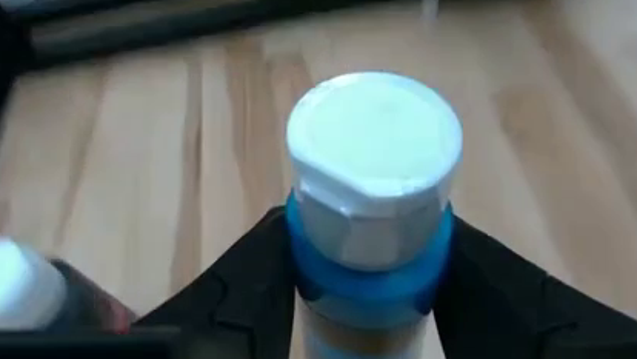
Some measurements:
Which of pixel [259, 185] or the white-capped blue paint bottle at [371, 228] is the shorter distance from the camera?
white-capped blue paint bottle at [371, 228]
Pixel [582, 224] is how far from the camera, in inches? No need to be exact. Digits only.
10
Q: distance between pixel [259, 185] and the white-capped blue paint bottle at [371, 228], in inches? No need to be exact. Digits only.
8
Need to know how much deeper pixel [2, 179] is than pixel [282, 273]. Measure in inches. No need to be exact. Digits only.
9
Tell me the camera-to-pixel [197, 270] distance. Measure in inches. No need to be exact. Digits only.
11
